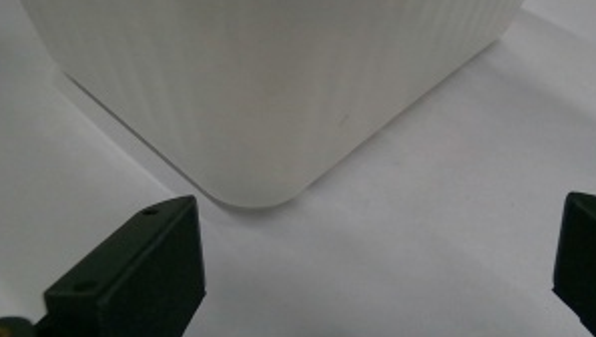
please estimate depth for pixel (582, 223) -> Around 3.1 inches.
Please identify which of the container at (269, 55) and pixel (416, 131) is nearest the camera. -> The container at (269, 55).
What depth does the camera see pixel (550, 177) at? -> Around 7.3 inches.
